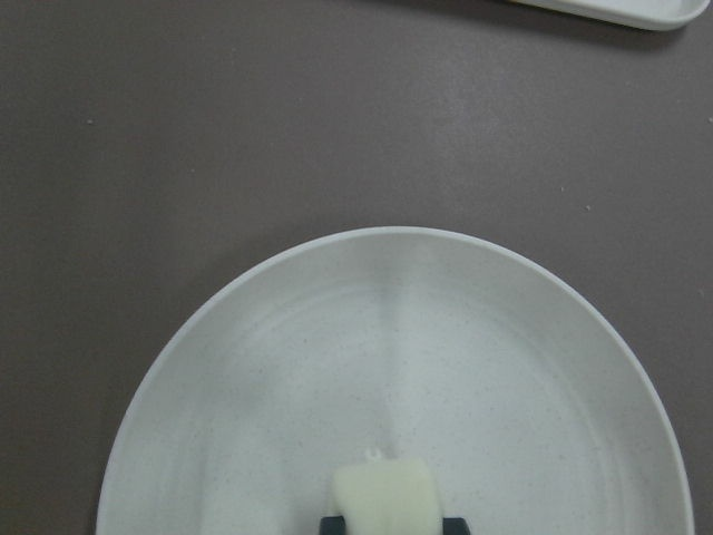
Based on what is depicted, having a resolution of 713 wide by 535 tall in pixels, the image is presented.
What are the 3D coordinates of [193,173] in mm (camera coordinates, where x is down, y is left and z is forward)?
(-41, 70, 221)

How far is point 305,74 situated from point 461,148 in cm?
8.0

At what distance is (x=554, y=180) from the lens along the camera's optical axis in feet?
0.792

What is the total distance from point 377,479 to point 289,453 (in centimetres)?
4.6

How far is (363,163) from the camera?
0.761ft

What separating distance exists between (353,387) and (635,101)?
20.0cm

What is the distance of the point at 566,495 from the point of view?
19.8cm

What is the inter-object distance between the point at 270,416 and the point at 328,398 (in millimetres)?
23

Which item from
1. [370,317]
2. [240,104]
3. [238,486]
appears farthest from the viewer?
[240,104]

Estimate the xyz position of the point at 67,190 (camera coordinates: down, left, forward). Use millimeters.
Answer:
(-33, 119, 213)

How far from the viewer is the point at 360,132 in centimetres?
23.6

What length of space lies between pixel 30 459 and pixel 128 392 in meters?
0.040

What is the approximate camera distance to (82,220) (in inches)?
8.28

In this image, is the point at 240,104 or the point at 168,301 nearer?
the point at 168,301

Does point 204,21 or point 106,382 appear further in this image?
point 204,21

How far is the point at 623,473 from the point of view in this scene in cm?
19.6

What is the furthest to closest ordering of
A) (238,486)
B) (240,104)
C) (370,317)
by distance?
(240,104) → (370,317) → (238,486)

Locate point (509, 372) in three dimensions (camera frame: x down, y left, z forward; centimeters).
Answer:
(4.1, -6.2, 20.9)

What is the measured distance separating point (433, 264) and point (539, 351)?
0.182ft

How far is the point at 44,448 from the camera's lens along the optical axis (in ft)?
0.613

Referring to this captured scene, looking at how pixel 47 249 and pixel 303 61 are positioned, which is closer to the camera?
pixel 47 249

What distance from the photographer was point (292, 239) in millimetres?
219

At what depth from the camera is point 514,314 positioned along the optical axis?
209 mm
